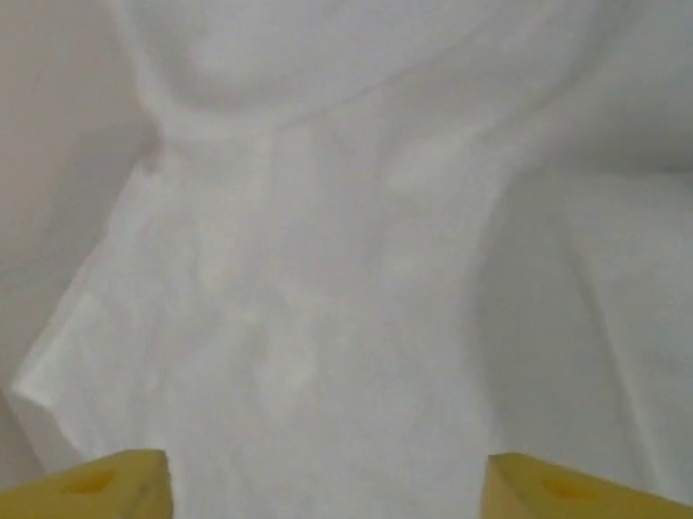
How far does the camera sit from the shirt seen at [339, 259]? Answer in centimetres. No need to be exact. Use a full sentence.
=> The camera sees the shirt seen at [339, 259] at a depth of 24 centimetres.
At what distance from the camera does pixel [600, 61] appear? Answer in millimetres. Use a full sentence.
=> The distance from the camera to pixel [600, 61] is 149 millimetres.
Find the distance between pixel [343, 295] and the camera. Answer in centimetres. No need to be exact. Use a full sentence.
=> The camera is separated from pixel [343, 295] by 24 centimetres.
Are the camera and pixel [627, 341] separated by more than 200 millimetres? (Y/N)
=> N
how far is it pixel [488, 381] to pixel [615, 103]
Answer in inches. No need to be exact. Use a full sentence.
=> The real-world distance between pixel [488, 381] and pixel [615, 103] is approximately 4 inches.
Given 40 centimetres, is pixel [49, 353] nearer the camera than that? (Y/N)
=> N
